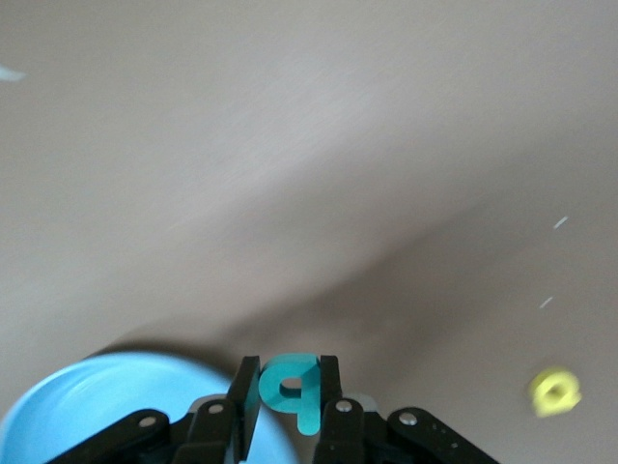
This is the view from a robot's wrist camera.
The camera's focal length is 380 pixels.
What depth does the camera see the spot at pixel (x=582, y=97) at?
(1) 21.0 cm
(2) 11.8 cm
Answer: (1) 21.0 cm
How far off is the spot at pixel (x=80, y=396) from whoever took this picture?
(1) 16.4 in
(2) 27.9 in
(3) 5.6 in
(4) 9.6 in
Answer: (4) 9.6 in
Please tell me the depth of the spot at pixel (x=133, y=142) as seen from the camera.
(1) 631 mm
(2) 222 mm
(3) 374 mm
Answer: (2) 222 mm
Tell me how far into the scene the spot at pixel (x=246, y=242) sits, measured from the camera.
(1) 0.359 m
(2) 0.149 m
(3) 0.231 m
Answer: (3) 0.231 m
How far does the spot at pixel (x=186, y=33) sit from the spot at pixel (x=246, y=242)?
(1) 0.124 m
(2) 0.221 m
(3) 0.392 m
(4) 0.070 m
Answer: (1) 0.124 m
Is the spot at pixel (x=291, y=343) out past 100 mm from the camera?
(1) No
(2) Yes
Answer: (2) Yes
